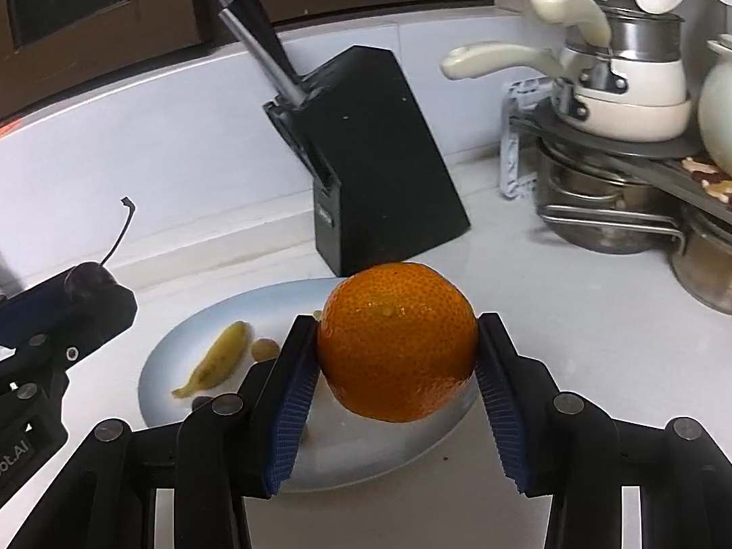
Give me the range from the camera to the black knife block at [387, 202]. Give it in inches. About 16.9 in from the camera.
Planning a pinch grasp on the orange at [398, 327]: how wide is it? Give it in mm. I'd estimate 41 mm.
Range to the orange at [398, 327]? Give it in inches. It's roughly 3.9 in from the lens.
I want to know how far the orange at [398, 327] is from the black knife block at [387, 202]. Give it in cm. I get 33.1 cm.
